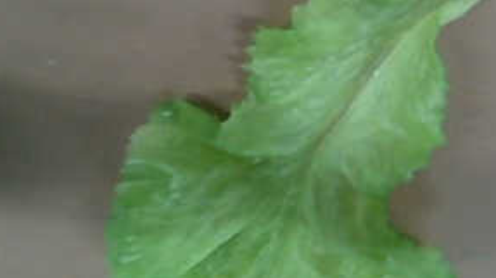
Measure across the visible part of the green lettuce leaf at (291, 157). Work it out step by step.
Actual size ≈ 8.7 cm
Edge pixels: (133, 138), (412, 172)
Apparent size = sqrt((412 - 133)^2 + (172 - 138)^2) = 281 px
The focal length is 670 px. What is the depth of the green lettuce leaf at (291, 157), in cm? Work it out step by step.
Depth = focal length * actual size / apparent size = 670 * 8.7 / 281 = 20.7 cm
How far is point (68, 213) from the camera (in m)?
0.238
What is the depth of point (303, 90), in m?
0.195
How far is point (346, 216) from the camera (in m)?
0.202
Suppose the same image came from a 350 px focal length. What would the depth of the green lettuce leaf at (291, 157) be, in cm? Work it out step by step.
Depth = focal length * actual size / apparent size = 350 * 8.7 / 281 = 10.8 cm
